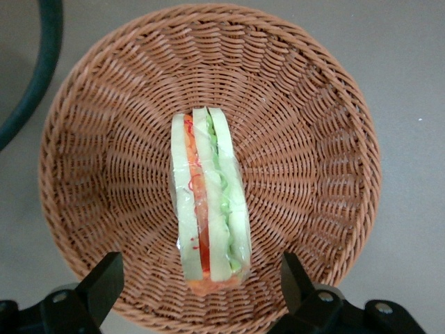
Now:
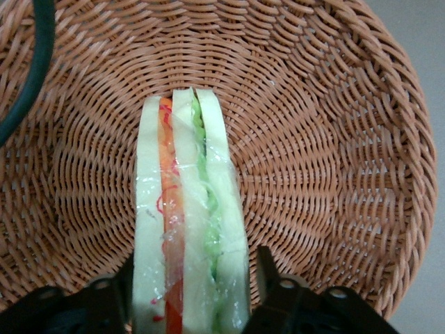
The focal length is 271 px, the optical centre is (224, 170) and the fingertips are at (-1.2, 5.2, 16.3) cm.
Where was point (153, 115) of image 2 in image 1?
[180, 128]
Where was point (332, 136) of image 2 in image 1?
[310, 136]
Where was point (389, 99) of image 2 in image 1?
[344, 110]
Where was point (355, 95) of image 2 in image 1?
[323, 107]
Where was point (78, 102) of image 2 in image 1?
[123, 119]
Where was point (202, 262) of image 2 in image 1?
[219, 217]
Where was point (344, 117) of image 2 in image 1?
[317, 123]
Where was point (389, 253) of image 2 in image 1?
[351, 220]
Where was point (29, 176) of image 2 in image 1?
[91, 174]
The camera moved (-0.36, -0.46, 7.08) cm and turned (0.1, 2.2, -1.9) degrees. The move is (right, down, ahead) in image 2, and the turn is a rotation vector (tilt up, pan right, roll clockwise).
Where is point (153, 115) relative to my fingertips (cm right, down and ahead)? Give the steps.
Match in image 1: (180, 128)
Lens distortion: small
With the camera's turn undone = (180, 128) rotated by (-0.1, -2.2, 1.9) degrees = (171, 127)
Parallax in x = 171 - 153 = 18 px
Pixels from centre = 171 - 224 = -53 px
Depth = (focal length · move right - pixels from centre · move ahead) / parallax = (271 · (-0.36) - (-53) · 7.08) / 18 = (-97.56 - (-375.24)) / 18 = 277.68 / 18 = 15.4 cm
Right of the camera = (x - centre x) · depth / focal length = (153 - 224) · 15.4 / 271 = -4.0 cm
Down from the camera = (y - centre y) · depth / focal length = (115 - 170) · 15.4 / 271 = -3.1 cm
Offset = (right, down, depth) - fingertips = (-4.0, -3.1, 15.4) - (-1.2, 5.2, 16.3) = (-2.8, -8.3, -0.9) cm
Between the fingers? no
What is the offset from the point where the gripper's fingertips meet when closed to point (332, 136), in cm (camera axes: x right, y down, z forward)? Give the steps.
Match in image 1: (310, 136)
Lens distortion: small
With the camera's turn undone = (310, 136) rotated by (-0.1, -2.2, 1.9) degrees = (300, 140)
Parallax in x = 300 - 332 = -32 px
Pixels from centre = 300 - 224 = 76 px
Depth = (focal length · move right - pixels from centre · move ahead) / parallax = (271 · (-0.36) - 76 · 7.08) / (-32) = (-97.56 - 538.08) / (-32) = -635.64 / (-32) = 19.9 cm
Right of the camera = (x - centre x) · depth / focal length = (332 - 224) · 19.9 / 271 = 7.9 cm
Down from the camera = (y - centre y) · depth / focal length = (136 - 170) · 19.9 / 271 = -2.5 cm
Offset = (right, down, depth) - fingertips = (7.9, -2.5, 19.9) - (-1.2, 5.2, 16.3) = (9.1, -7.7, 3.6) cm
Between the fingers? no
